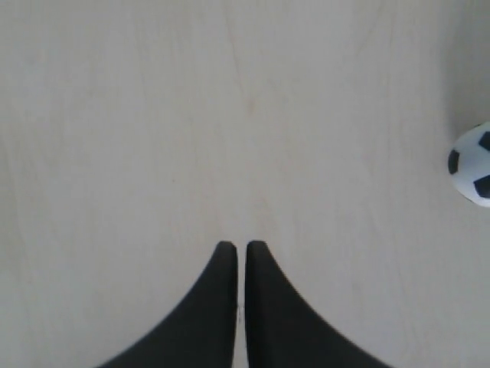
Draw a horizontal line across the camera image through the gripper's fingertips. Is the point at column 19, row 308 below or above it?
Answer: below
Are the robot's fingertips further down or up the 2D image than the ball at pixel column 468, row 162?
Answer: down
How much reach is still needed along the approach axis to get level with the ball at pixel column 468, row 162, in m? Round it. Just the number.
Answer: 0.04
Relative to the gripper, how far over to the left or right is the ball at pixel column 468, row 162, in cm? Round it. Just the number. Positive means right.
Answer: 9
